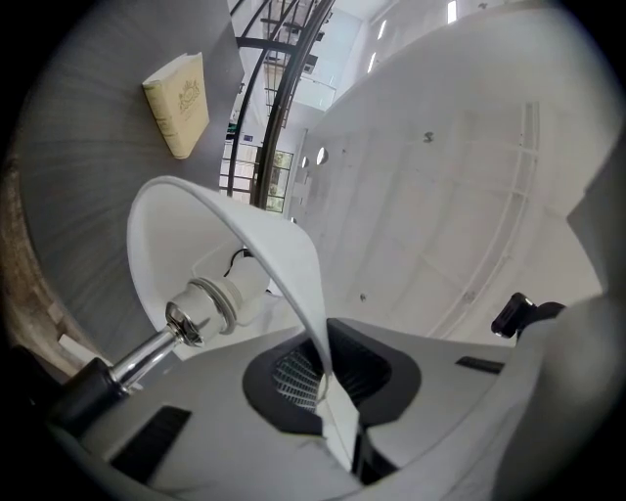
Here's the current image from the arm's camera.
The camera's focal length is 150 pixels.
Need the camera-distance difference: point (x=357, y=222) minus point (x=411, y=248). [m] 1.0
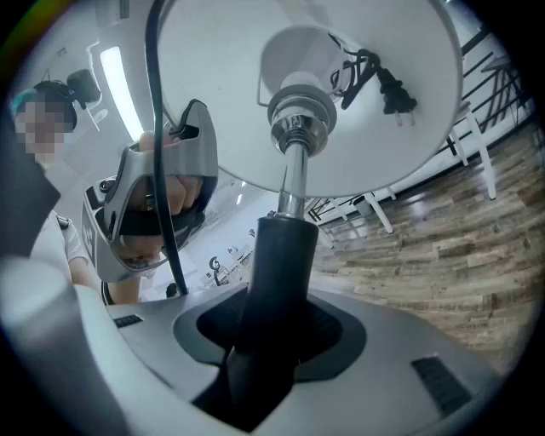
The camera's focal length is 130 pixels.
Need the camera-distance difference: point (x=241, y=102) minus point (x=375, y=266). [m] -0.9
